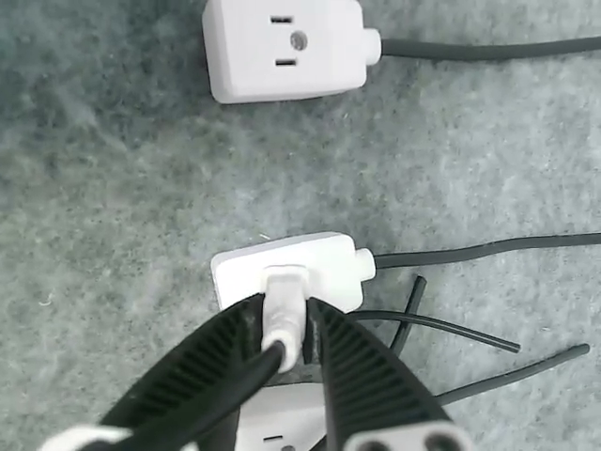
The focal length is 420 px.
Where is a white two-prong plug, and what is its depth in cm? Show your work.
Position in the image: (285, 291)
Edge pixels: (263, 316), (304, 321)
Apparent size = sqrt((304 - 263)^2 + (321 - 316)^2) = 41 px
Actual size ≈ 1.1 cm
Distance = focal length * actual size / apparent size = 420 * 1.1 / 41 = 11.3 cm
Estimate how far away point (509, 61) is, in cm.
16.7
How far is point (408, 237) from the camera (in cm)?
16.8
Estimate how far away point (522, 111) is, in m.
0.173
